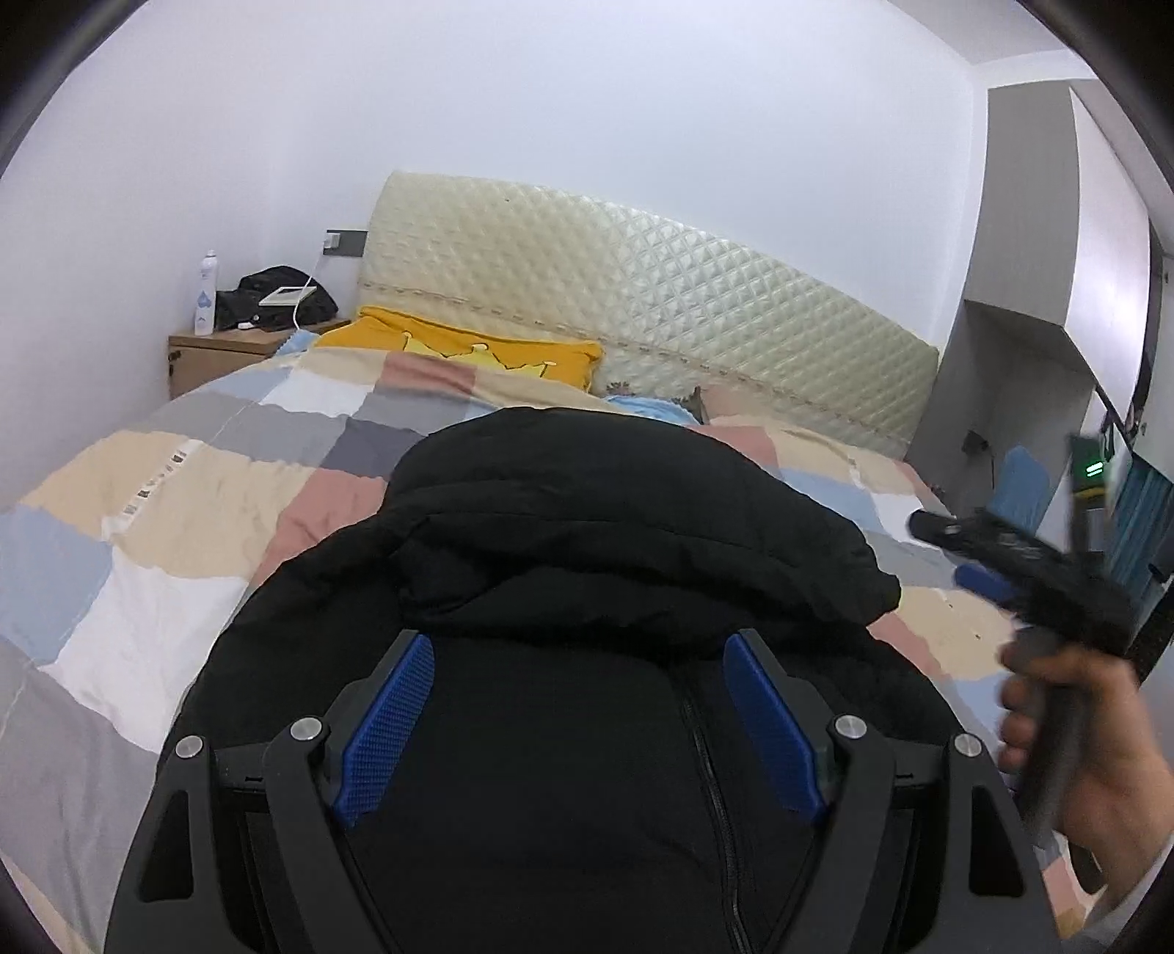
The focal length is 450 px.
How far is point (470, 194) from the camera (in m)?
0.94
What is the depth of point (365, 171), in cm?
93.9
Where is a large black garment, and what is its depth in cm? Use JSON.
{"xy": [577, 796], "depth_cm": 20.3}
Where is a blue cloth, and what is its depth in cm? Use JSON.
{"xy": [670, 409], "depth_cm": 103.2}
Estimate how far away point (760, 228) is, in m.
1.01
